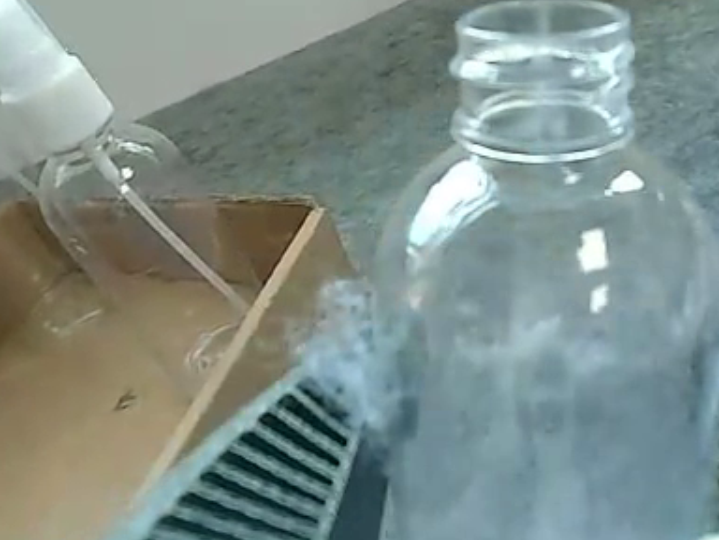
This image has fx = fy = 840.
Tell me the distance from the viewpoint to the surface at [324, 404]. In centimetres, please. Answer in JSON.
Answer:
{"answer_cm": 11.3}
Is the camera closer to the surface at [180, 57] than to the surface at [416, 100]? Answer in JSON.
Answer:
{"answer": false}
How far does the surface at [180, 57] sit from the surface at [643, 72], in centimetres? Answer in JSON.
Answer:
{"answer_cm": 24.0}
